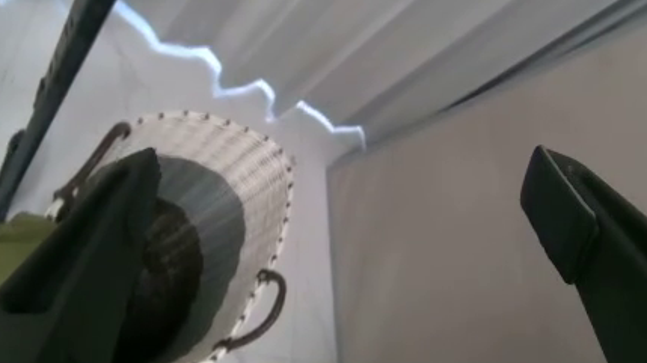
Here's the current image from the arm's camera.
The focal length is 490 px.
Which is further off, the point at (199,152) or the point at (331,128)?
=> The point at (331,128)
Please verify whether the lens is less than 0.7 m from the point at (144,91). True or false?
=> False
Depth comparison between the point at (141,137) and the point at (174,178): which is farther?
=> The point at (174,178)
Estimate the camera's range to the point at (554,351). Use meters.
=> ~0.947 m
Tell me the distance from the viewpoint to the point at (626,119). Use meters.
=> ~0.967 m
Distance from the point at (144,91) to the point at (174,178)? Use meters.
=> ~0.426 m
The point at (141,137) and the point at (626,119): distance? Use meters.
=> ~0.906 m
